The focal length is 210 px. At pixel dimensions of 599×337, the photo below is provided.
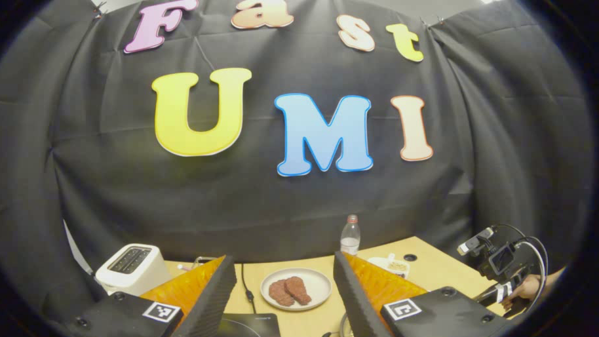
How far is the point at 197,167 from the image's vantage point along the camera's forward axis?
0.579 metres

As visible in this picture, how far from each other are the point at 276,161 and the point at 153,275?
511 millimetres

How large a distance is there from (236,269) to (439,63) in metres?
1.407

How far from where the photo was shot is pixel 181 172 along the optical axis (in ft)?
1.858

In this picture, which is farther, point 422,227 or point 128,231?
point 422,227

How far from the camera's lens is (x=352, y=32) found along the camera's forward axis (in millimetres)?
697

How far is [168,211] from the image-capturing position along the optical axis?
566mm

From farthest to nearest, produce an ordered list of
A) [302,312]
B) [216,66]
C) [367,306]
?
[216,66]
[302,312]
[367,306]

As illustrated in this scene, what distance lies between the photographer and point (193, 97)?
0.567m

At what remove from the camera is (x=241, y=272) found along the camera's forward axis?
592 millimetres

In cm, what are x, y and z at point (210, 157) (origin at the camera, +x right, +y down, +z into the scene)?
(-26.7, -3.9, 58.6)

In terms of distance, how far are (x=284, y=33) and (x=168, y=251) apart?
3.292 ft

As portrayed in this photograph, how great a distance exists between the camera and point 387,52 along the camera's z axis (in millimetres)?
725

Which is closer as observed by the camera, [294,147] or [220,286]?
[220,286]

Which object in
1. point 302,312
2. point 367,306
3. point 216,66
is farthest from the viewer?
point 216,66

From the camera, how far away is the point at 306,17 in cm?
64.7

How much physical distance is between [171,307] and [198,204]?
0.590 metres

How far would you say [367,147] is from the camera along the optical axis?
2.257 feet

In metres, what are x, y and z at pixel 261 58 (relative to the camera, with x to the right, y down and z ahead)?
(-0.119, -0.423, 0.612)

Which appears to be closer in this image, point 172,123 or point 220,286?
point 220,286

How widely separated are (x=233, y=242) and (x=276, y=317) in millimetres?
338

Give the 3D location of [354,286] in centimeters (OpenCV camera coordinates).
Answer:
(3.4, 7.6, 10.0)

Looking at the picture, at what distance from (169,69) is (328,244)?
89.6cm
